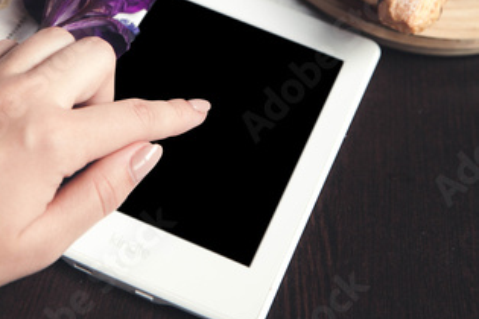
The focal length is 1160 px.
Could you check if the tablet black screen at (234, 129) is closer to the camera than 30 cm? Nope
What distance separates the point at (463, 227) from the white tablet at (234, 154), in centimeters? 13 cm
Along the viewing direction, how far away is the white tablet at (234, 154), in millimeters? 598 mm
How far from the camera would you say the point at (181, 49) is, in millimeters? 637 mm
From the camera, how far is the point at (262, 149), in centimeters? 60 cm
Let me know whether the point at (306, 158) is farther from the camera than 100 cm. Nope
